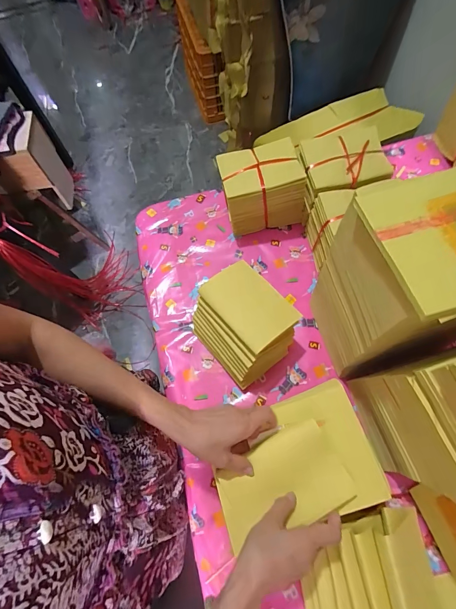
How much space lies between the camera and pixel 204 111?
1777 mm

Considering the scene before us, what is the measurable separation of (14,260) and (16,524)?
111.1 cm

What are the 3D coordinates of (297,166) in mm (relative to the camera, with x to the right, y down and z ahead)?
(139, -278, 622)

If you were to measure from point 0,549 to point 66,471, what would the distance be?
0.186 ft

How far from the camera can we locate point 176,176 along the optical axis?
1.696 metres

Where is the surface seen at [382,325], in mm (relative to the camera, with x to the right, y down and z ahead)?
(185, 26, 373)

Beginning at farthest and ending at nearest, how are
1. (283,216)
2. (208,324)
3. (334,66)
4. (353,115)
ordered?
(334,66) → (353,115) → (283,216) → (208,324)

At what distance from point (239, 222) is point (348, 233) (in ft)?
1.016

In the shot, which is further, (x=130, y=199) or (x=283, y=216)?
(x=130, y=199)

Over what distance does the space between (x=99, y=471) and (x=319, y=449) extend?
0.304 metres

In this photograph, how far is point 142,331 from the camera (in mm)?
1469

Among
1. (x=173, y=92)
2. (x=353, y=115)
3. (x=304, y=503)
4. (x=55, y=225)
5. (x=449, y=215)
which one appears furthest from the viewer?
(x=173, y=92)

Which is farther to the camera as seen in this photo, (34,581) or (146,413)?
(146,413)

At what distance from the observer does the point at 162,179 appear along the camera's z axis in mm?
1703

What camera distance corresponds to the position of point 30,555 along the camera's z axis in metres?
0.185

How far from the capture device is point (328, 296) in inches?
21.29

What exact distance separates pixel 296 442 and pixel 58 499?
326 mm

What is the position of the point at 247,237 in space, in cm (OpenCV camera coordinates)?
(4.6, -15.3, 70.8)

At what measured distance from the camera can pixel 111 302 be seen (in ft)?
4.831

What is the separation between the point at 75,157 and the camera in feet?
6.713

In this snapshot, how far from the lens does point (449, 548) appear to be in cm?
48.8

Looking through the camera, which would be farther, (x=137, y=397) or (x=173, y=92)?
(x=173, y=92)

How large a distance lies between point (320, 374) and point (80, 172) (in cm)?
173.5
